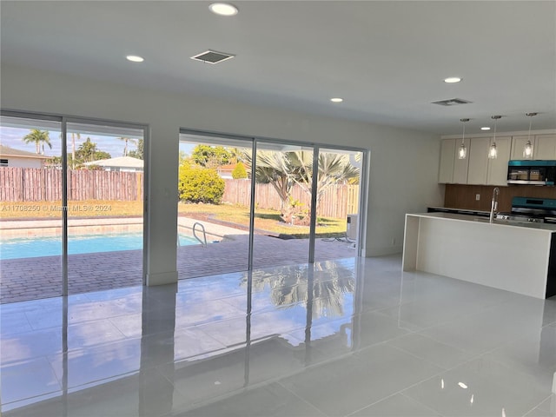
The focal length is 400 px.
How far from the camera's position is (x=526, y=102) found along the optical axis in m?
4.84

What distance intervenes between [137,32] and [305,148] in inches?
159

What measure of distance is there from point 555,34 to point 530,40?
172mm

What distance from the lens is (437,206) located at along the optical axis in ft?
28.6

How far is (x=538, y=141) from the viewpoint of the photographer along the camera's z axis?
7184mm

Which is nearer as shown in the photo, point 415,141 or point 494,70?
point 494,70

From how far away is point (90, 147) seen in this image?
4.74 metres

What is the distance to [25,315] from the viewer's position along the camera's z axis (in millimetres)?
3953

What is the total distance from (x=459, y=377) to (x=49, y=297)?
4.25 m

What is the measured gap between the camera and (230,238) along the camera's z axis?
6184 millimetres

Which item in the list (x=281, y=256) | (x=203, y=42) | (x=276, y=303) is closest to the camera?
(x=203, y=42)

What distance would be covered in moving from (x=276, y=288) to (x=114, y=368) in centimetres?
256

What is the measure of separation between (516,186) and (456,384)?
20.2ft

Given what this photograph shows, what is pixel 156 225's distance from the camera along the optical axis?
16.9ft

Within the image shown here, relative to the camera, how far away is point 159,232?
516cm

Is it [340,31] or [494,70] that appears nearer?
[340,31]

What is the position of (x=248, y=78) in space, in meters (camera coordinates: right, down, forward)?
(-0.30, -1.36, 4.20)

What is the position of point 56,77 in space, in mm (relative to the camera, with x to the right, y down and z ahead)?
(-2366, -1399, 4289)

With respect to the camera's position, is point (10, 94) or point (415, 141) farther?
point (415, 141)

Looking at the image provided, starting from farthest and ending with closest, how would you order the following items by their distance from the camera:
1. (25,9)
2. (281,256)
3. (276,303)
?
(281,256), (276,303), (25,9)

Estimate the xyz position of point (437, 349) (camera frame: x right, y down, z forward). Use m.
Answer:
(1.38, 1.22, 3.46)

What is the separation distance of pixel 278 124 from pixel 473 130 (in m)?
3.92

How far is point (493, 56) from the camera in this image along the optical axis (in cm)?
321
